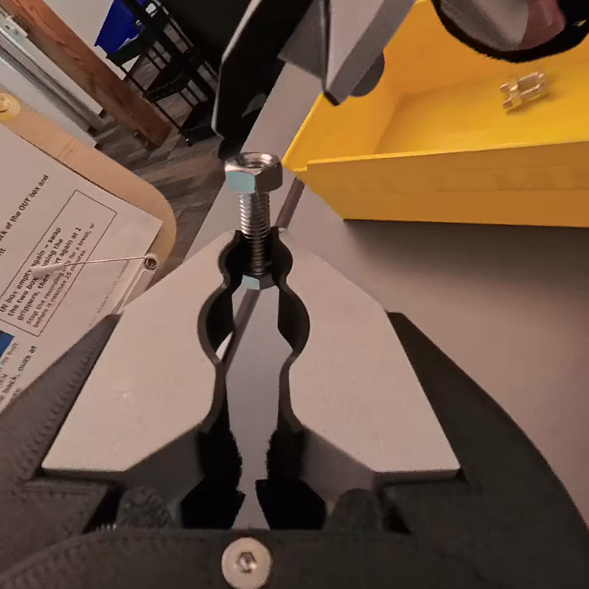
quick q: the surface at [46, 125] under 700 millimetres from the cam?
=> Yes
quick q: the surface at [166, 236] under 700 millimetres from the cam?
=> Yes
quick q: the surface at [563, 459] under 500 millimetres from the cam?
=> Yes
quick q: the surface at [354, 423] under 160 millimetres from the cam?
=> Yes
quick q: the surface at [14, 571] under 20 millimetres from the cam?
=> No
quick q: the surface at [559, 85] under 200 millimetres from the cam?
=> No
